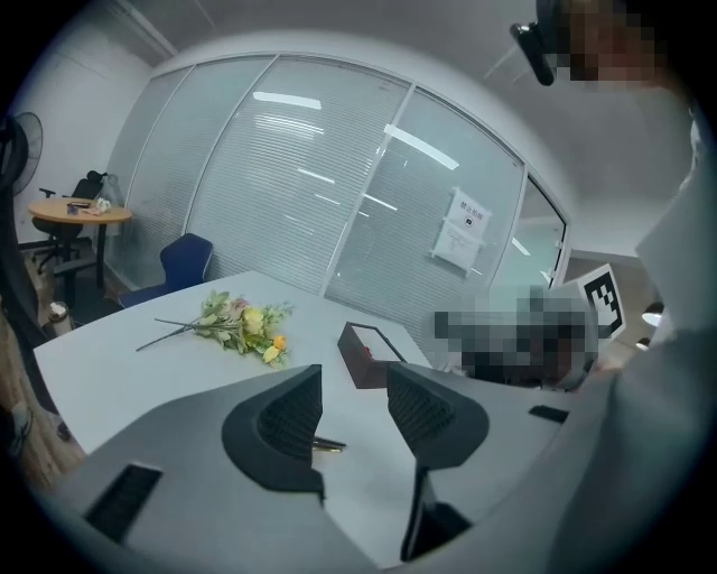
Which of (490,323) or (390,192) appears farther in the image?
(390,192)

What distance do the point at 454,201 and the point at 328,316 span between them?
40.39 inches

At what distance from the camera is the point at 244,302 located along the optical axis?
0.410 m

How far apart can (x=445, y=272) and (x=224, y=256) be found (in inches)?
56.09

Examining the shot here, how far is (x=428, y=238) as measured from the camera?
97.6 cm

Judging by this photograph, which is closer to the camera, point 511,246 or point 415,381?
point 415,381

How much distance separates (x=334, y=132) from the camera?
81.1 cm

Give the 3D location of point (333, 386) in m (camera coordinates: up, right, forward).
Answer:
(-0.253, -0.058, 0.380)

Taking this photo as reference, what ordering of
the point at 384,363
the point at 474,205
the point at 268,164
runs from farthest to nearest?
the point at 474,205 → the point at 268,164 → the point at 384,363

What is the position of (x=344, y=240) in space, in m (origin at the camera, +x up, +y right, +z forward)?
(0.250, -0.071, 0.944)

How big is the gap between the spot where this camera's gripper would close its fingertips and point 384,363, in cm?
33.6

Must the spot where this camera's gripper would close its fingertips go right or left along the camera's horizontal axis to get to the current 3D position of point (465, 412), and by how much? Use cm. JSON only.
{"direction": "right", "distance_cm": 3.3}

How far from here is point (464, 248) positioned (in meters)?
0.995

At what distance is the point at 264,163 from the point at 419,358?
4.476ft

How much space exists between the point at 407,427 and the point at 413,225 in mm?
1025

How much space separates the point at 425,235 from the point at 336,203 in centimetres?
56.0

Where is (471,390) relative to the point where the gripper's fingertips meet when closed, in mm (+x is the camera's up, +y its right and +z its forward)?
(6, 43, -50)

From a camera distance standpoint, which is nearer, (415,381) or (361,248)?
(415,381)

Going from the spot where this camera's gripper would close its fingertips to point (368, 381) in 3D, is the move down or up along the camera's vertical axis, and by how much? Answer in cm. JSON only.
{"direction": "down", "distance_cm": 20.0}

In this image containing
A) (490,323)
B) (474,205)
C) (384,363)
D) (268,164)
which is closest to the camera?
(490,323)

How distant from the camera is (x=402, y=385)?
9.5 cm

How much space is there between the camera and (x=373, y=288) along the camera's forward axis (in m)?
1.020

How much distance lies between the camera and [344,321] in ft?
2.595

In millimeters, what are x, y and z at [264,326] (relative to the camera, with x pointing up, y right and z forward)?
(-103, -223, 376)

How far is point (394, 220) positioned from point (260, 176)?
2.793ft

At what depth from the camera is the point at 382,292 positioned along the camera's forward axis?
1.027m

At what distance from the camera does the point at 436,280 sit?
103.5 cm
